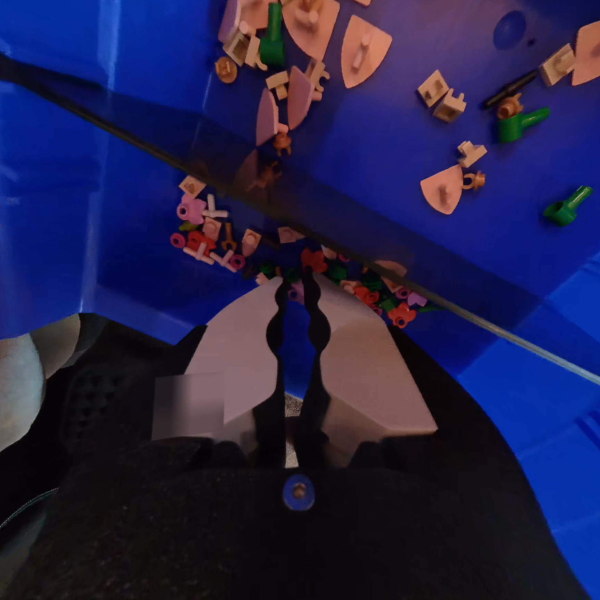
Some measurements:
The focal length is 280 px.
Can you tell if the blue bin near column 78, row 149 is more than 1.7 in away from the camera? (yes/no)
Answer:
yes
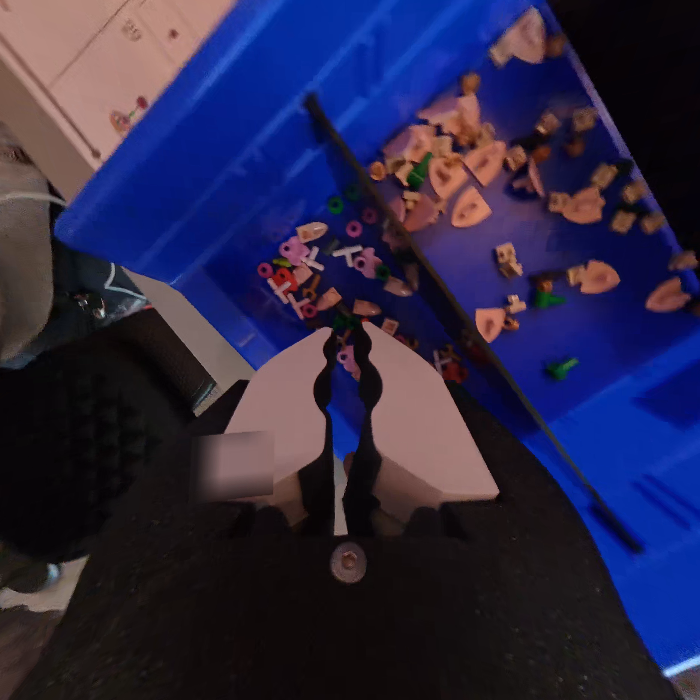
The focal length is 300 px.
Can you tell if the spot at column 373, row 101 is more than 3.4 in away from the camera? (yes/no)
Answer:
yes
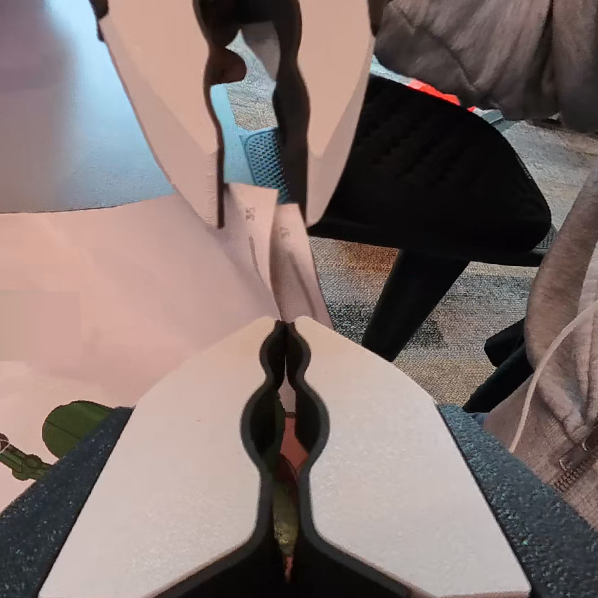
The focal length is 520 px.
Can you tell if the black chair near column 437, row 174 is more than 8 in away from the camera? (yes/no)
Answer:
yes
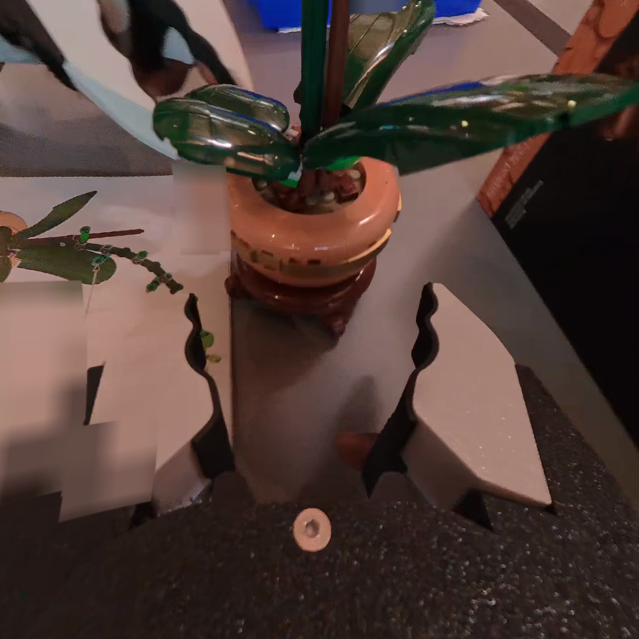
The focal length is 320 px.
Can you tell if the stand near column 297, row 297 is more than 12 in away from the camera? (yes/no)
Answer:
no
